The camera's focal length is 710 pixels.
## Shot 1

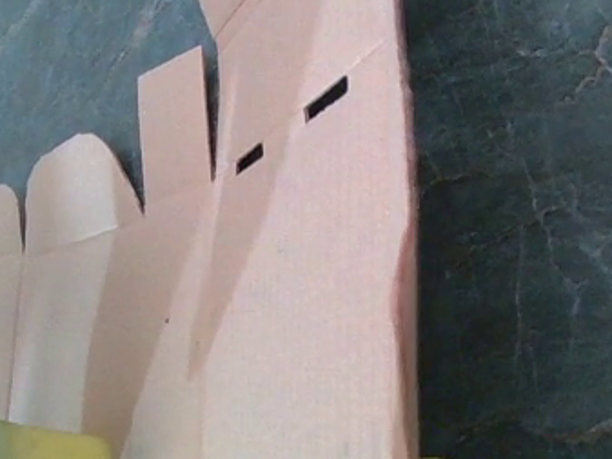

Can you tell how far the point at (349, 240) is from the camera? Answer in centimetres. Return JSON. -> {"value_cm": 15.9}
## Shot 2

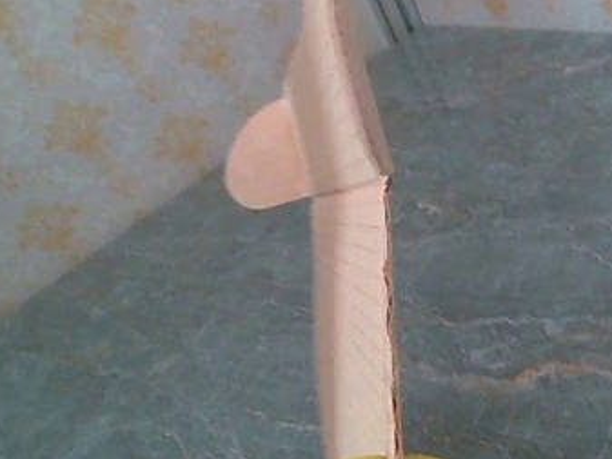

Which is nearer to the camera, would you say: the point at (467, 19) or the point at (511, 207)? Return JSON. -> {"value": "point at (511, 207)"}
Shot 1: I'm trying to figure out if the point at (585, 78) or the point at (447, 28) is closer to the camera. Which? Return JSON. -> {"value": "point at (585, 78)"}
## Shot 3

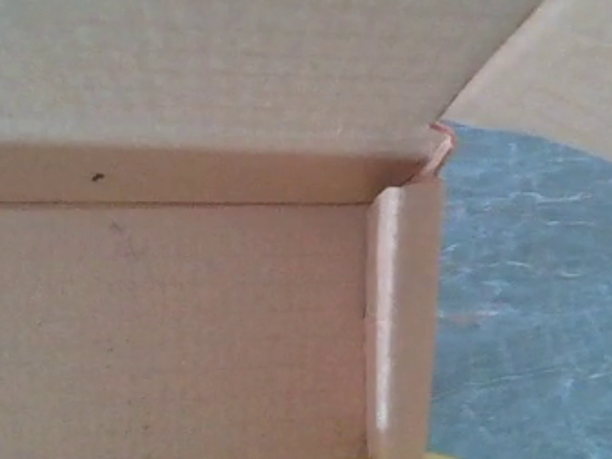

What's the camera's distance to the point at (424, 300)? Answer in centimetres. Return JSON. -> {"value_cm": 7.1}
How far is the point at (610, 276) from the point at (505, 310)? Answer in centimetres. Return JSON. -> {"value_cm": 6.2}
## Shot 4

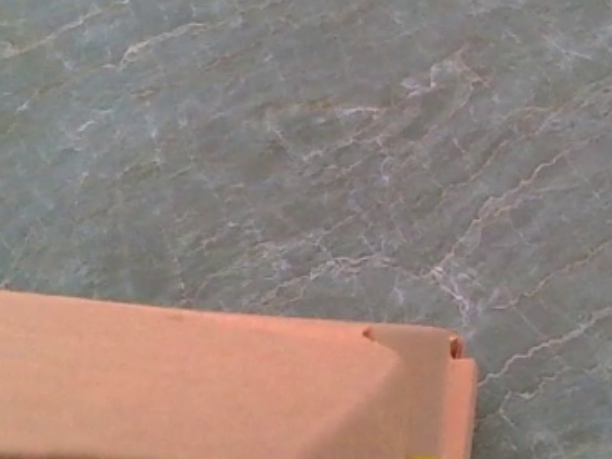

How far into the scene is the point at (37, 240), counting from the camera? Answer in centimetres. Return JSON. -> {"value_cm": 28.1}
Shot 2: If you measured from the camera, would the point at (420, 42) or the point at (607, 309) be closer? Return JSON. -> {"value": "point at (607, 309)"}
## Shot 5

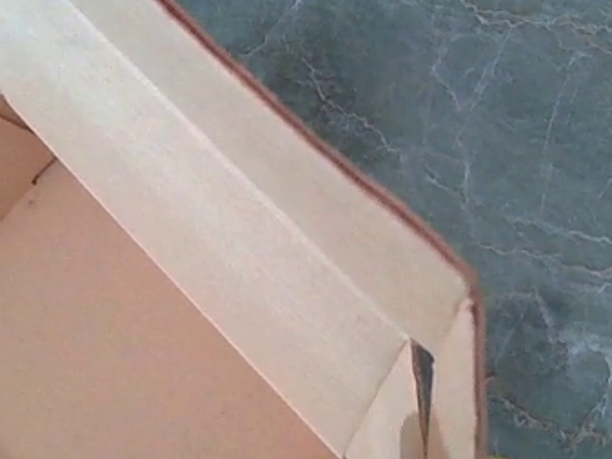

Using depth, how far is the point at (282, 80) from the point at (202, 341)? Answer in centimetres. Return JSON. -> {"value_cm": 8.8}
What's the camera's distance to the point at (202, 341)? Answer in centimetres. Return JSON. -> {"value_cm": 22.5}
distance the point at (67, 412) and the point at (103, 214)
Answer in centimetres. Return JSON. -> {"value_cm": 6.3}
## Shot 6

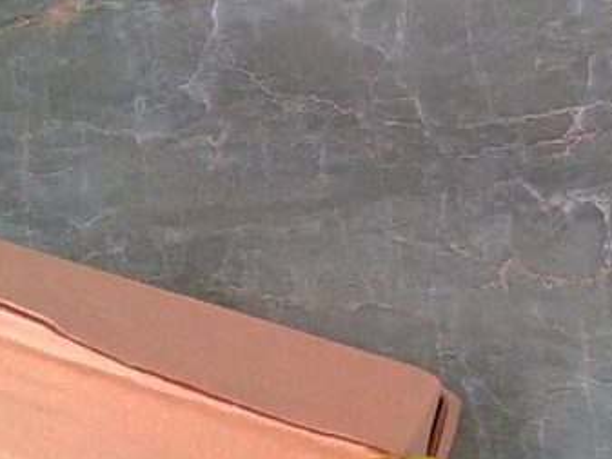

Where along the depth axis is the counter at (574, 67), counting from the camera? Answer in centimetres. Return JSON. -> {"value_cm": 23.2}
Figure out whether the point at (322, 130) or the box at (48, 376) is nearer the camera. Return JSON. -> {"value": "box at (48, 376)"}
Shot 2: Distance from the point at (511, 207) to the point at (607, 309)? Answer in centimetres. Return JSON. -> {"value_cm": 11.0}
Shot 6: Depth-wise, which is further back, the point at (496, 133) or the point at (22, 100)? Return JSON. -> {"value": "point at (22, 100)"}
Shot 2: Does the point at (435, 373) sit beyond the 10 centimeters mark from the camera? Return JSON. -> {"value": true}
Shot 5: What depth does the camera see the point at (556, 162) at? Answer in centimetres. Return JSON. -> {"value_cm": 20.7}
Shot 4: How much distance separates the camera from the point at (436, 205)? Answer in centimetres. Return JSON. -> {"value_cm": 23.3}
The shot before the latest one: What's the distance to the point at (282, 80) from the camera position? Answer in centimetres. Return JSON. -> {"value_cm": 23.6}
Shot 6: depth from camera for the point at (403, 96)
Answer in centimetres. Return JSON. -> {"value_cm": 24.4}
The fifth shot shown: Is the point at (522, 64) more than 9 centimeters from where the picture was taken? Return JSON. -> {"value": true}
